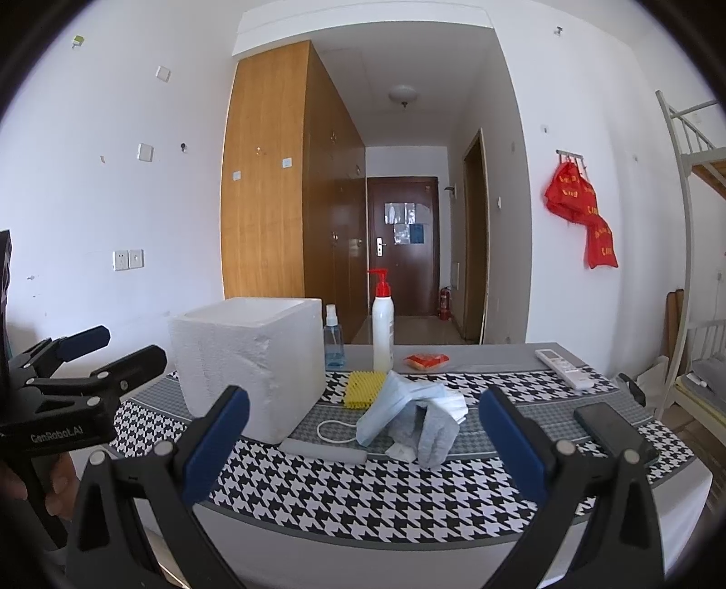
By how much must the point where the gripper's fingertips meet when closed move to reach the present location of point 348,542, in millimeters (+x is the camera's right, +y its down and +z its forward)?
(-14, 168, 50)

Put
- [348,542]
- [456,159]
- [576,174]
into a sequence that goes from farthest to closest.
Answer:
[456,159] > [576,174] > [348,542]

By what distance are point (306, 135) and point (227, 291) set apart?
113.1 cm

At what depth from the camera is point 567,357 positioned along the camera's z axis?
529 millimetres

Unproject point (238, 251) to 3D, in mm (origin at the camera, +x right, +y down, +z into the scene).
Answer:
(-796, -364, 1623)

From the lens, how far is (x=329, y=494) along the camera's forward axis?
240 millimetres

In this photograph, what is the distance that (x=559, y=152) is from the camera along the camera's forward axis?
1.098m

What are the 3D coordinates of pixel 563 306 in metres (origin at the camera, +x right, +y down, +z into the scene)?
(1.127, -0.012, 1.275)

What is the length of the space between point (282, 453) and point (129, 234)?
1.244 m

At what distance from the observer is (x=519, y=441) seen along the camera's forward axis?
0.233 ft

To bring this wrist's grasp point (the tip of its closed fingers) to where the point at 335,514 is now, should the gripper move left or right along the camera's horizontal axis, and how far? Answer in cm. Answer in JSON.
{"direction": "left", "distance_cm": 2.8}

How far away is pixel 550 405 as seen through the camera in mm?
357

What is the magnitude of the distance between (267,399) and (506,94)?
6.465 ft

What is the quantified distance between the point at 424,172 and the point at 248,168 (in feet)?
9.589

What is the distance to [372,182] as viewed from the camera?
3808 mm

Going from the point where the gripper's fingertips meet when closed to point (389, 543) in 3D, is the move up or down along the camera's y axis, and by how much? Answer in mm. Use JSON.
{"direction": "down", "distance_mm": 168}

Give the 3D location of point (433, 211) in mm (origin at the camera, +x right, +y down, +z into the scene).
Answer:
(1012, -1400, 3762)

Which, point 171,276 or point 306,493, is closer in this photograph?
point 306,493

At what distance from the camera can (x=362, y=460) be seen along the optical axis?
28.5 centimetres

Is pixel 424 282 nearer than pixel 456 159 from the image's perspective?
No

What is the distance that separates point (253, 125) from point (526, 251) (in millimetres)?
1848

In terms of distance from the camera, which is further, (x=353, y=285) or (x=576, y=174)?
(x=353, y=285)

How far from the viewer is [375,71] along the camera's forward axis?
1.745m

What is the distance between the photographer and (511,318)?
159.0 cm

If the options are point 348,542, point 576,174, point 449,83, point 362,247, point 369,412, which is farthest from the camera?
point 362,247

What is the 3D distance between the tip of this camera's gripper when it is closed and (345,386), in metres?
0.375

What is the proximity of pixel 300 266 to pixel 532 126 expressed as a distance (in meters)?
1.609
